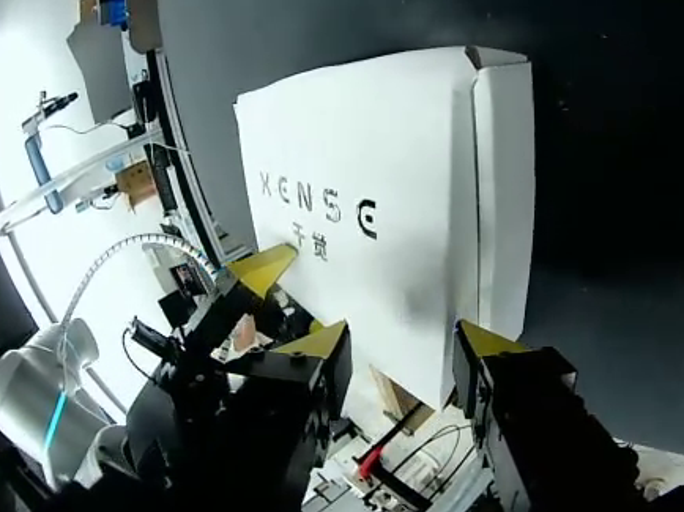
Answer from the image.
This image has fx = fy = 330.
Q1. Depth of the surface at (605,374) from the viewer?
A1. 123 mm

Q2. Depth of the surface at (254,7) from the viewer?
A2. 212 mm

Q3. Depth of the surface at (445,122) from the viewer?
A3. 86 mm

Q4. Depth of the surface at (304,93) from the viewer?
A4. 137 mm

